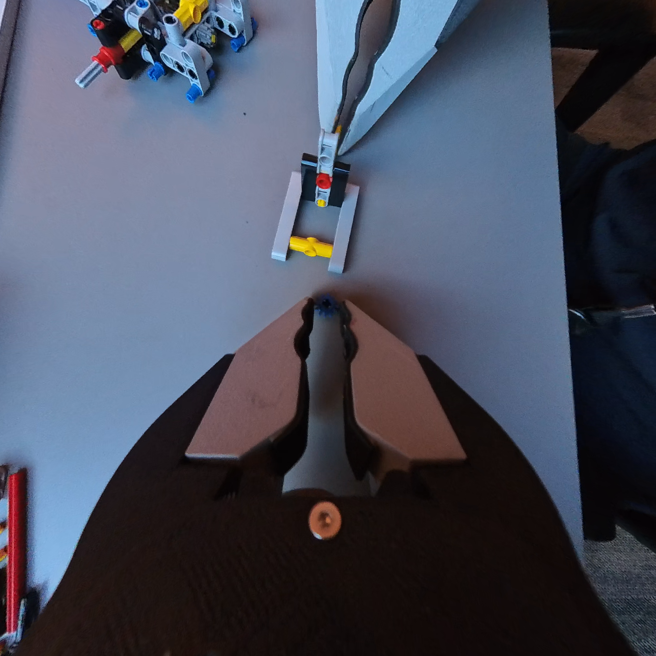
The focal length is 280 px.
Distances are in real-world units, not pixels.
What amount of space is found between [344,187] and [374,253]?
0.040 meters

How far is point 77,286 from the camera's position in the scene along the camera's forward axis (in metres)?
0.145

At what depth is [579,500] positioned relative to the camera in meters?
0.151

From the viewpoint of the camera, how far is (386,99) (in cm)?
14.6

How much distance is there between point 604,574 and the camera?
821 mm

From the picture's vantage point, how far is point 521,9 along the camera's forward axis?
20.3cm

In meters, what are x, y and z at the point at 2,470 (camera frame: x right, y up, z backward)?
(-0.150, -0.066, -0.127)

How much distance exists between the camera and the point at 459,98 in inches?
7.31

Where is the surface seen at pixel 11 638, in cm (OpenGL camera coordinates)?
(-13.4, -13.1, -11.6)

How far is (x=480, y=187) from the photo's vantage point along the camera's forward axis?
0.581ft

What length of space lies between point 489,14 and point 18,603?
0.434 metres

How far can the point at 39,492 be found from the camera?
12.8cm

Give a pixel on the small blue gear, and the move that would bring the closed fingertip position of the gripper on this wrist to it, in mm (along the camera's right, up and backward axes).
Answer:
(325, 306), offset (-1, -3, -1)

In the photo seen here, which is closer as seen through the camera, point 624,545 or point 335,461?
point 335,461

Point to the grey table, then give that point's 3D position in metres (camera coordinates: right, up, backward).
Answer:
(142, 213), at (-0.104, 0.064, -0.154)

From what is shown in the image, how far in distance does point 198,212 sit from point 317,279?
78mm

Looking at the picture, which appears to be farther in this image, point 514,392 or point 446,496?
point 514,392

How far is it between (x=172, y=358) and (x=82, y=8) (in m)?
0.225
